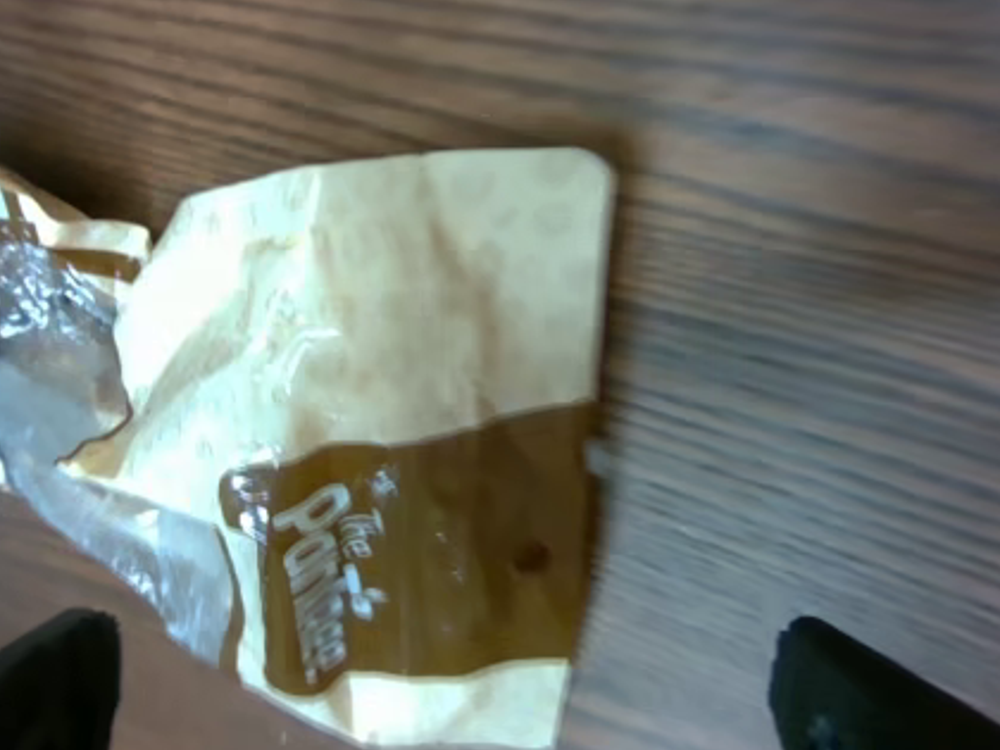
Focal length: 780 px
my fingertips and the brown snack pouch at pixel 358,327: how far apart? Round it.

approximately 6 centimetres

